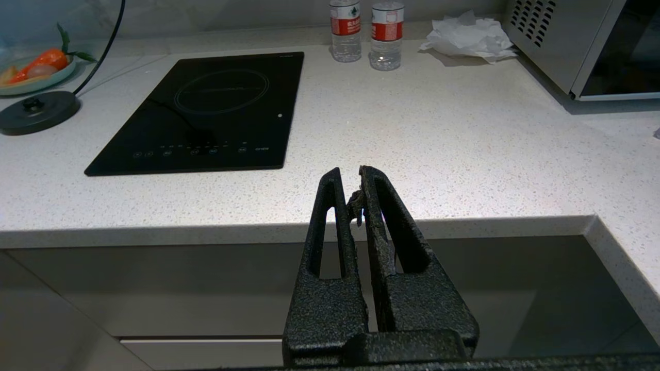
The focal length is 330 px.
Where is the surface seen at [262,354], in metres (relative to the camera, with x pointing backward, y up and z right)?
(-0.745, -0.374, -0.152)

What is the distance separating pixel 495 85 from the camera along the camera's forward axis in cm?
63.5

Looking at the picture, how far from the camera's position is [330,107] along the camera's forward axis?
61.3 centimetres

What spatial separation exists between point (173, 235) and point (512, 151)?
496 mm

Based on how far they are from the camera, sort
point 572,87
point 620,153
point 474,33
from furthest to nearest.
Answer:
1. point 474,33
2. point 572,87
3. point 620,153

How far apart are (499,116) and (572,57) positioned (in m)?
0.143

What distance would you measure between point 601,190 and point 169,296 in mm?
668

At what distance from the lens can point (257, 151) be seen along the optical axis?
52.1 cm

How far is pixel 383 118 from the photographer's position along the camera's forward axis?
574 mm

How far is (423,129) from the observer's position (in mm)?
543

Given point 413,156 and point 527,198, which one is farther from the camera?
point 413,156

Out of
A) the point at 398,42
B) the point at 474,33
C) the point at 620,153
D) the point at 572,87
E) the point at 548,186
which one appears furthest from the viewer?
the point at 474,33

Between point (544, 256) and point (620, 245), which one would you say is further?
point (544, 256)

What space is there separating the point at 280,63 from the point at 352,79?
189 millimetres

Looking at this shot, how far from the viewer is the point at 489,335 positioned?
628 millimetres

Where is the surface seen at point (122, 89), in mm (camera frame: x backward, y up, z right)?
(-729, 220, -457)

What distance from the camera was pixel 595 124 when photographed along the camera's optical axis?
52.4cm

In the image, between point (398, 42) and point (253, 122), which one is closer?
point (253, 122)

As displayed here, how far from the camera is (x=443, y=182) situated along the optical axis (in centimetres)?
45.0

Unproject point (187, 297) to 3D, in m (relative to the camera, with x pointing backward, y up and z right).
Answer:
(-0.568, -0.187, -0.244)

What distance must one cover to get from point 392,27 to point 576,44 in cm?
31.4

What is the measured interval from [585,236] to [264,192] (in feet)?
1.389

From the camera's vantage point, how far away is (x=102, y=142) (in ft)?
1.898
